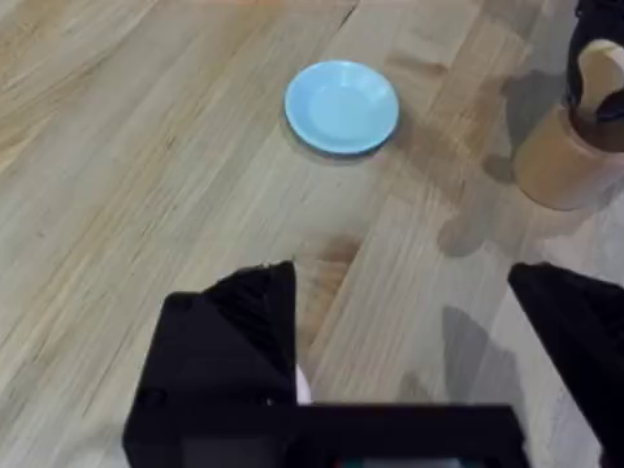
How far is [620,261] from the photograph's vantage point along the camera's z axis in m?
0.31

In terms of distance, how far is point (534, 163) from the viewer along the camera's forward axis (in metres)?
0.31

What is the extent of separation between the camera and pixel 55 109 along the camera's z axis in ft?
1.07

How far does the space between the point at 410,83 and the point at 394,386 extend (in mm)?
220

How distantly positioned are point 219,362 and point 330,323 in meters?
0.17

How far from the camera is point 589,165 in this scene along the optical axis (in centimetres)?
27.9

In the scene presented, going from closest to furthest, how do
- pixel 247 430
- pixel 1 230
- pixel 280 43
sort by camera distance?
pixel 247 430
pixel 1 230
pixel 280 43

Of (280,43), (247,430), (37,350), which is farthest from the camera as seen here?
(280,43)

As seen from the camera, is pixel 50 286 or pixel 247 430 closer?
pixel 247 430

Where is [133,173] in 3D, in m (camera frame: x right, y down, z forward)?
(-0.118, -0.040, 0.310)

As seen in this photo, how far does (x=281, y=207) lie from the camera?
308mm

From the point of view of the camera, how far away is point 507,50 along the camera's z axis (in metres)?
0.38

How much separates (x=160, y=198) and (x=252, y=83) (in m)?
0.11

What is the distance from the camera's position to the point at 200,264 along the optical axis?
28.8 cm

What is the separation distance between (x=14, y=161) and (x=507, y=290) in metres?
0.33

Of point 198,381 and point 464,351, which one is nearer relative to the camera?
point 198,381

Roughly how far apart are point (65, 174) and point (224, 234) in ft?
0.37

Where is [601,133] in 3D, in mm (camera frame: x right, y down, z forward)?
(172, -60, 287)

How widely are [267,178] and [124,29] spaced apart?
171mm

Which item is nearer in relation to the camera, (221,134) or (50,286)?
(50,286)

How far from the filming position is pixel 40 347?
10.29 inches

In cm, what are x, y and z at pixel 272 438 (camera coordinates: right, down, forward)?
(-0.8, 3.9, 9.0)

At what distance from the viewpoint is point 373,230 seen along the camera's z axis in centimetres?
30.7
